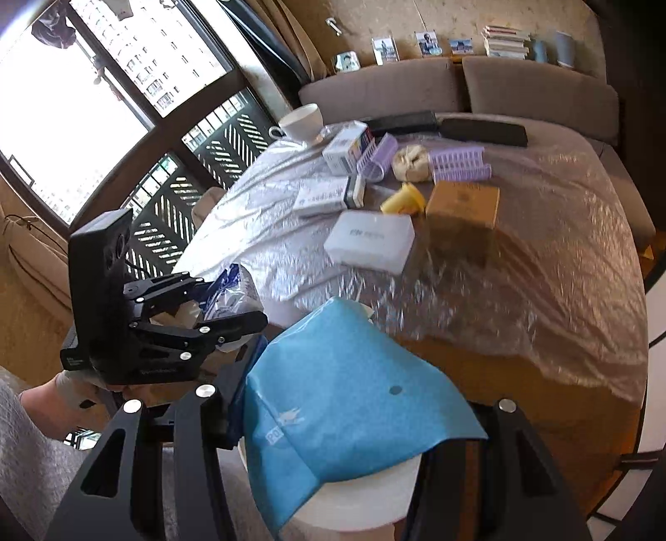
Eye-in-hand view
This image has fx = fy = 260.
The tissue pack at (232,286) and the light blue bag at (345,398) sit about 14 centimeters from each other.
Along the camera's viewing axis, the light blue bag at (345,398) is 7 centimeters out.
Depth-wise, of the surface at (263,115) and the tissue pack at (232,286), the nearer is the tissue pack at (232,286).
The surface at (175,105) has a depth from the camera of 95 centimeters.
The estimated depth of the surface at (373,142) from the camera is 33 centimeters.
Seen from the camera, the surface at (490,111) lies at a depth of 86 centimeters.
